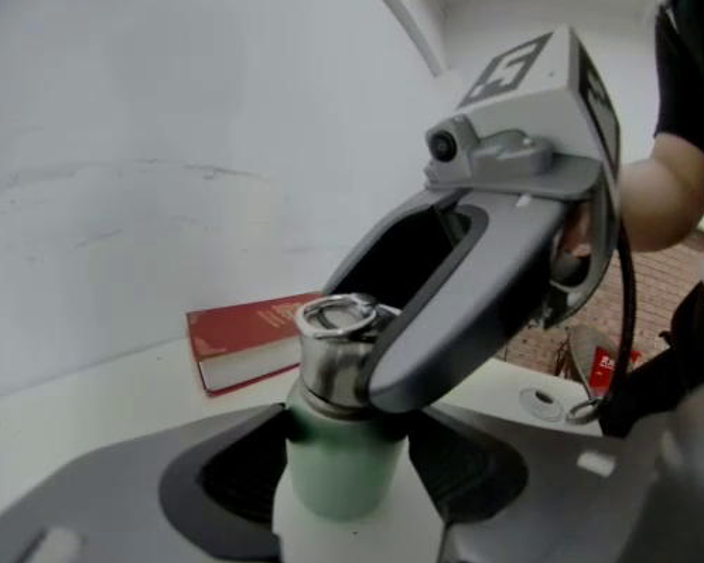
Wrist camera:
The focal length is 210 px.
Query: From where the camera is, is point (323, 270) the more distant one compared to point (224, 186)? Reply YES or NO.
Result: YES
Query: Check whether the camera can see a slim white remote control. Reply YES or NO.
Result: NO
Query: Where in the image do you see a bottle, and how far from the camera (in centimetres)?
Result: (335, 446), 8.7cm
